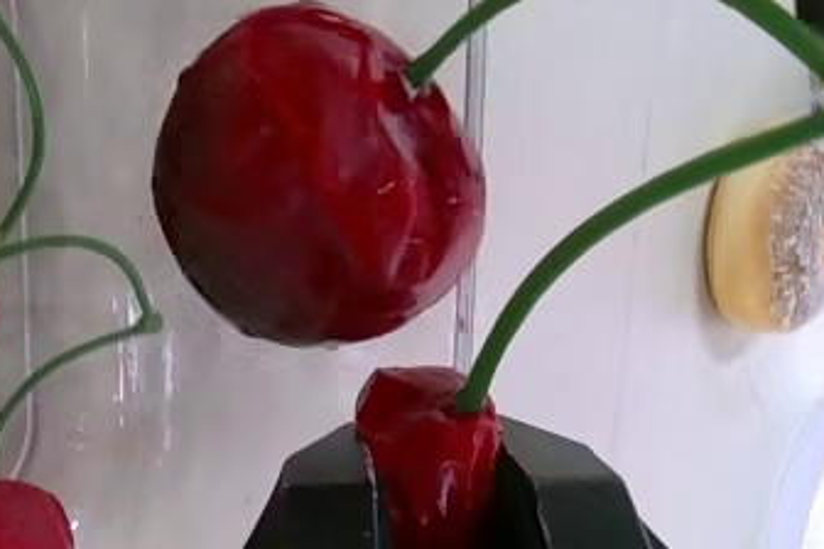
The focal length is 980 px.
Q1. open gripper how much for the freed cherry seen at (x=320, y=187) in millimetres?
A1. 30

Q2. How far away does the freed cherry seen at (x=320, y=187) sit from the point where this was shot in millimetres?
A2. 82

